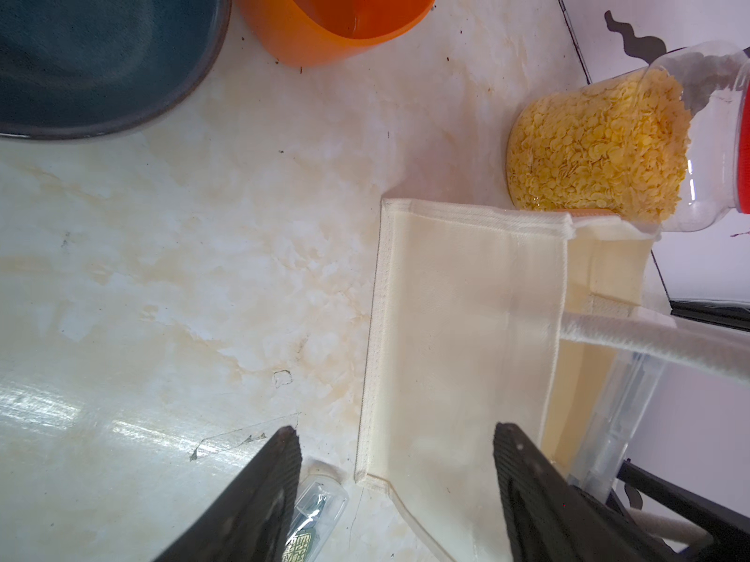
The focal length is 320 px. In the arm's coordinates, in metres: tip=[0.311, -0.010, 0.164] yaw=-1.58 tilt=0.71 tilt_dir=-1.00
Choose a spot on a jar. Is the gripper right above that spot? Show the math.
Jar: pixel (676, 143)
Going straight down, the gripper lands at: (265, 329)
Offset right in the image ≈ 0.270 m
Offset up in the image ≈ 0.124 m
Image right, in the arm's axes = (cos(yaw), sin(yaw)) = (cos(-1.58), sin(-1.58)) = (-0.009, -1.000)
Image up, in the arm's axes = (-sin(yaw), cos(yaw)) = (1.000, -0.009)
Move = offset right × image right + offset up × image up = 0.270 × (-0.009, -1.000) + 0.124 × (1.000, -0.009) = (0.122, -0.271) m
Target = tip + move = (0.311, -0.010) + (0.122, -0.271) = (0.433, -0.281) m
Length of the move = √(0.122² + (-0.271)²) = 0.297 m
Lined up (within 0.02 m)? 0.297 ≥ 0.02, so no
